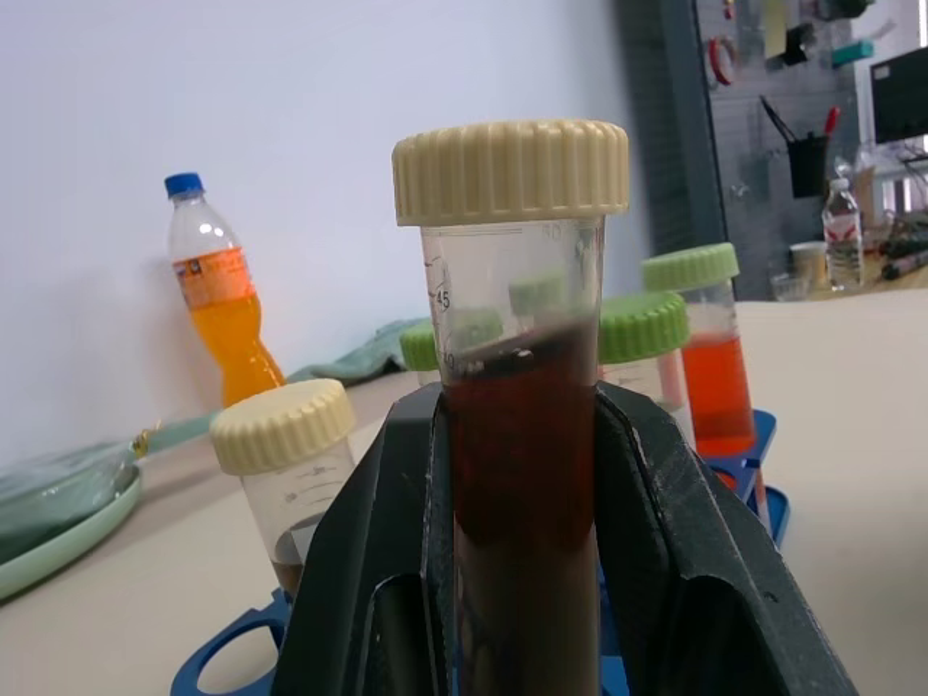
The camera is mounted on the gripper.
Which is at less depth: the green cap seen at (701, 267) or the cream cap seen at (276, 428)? The cream cap is the nearer one.
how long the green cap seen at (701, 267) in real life It's about 3.3 cm long.
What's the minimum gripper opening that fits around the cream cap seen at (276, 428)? Maybe 3.4 cm.
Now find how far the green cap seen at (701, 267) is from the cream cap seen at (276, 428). 15.5 cm
